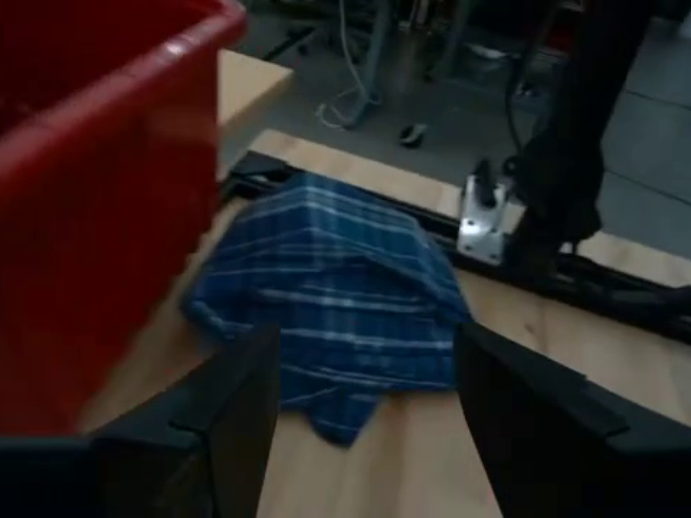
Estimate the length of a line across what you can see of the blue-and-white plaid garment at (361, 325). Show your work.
True span ≈ 22.5 cm
Edges: (242, 211), (428, 390)
Apparent span = √((428 - 242)² + (390 - 211)²) = 258 px
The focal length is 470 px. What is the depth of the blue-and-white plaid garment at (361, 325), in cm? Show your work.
Depth = focal length × true span / apparent span = 470 × 22.5 / 258 = 41.0 cm
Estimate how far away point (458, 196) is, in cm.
67.3
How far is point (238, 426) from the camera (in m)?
0.070
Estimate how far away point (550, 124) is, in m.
0.451
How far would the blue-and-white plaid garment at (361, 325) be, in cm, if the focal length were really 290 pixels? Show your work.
Depth = focal length × true span / apparent span = 290 × 22.5 / 258 = 25.3 cm
